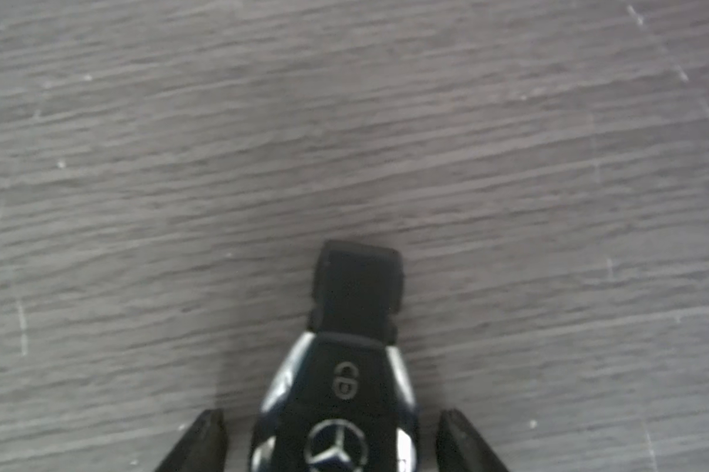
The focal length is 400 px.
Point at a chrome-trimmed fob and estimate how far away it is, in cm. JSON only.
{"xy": [335, 439], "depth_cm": 7.7}
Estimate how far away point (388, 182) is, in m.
0.100
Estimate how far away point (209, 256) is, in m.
0.100
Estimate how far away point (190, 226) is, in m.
0.100
